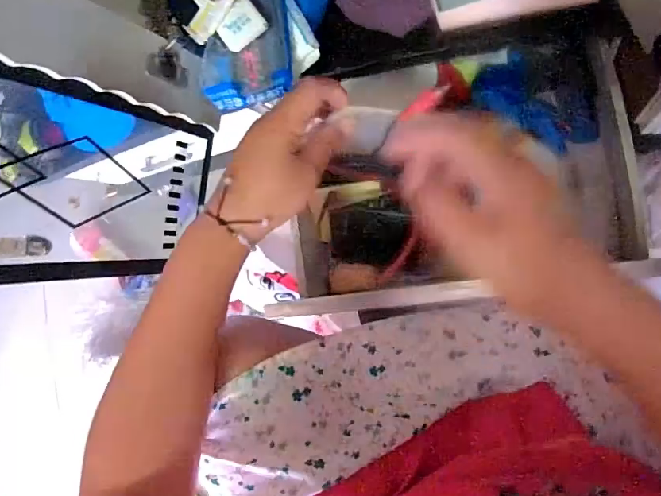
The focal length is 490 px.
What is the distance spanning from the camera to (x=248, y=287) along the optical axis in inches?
28.05

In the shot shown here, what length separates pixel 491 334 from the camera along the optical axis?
0.462 metres

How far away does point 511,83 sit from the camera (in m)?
0.541

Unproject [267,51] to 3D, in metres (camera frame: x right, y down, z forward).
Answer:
(-0.058, -0.181, 0.421)

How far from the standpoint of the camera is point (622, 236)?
509 millimetres

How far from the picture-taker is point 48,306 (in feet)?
3.465

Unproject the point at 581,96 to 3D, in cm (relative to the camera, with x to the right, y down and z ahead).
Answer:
(30.5, -19.3, 52.6)

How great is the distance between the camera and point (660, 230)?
56.5 centimetres

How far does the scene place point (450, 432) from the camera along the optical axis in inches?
14.55

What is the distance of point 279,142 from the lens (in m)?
0.317

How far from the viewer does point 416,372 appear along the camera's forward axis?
443mm
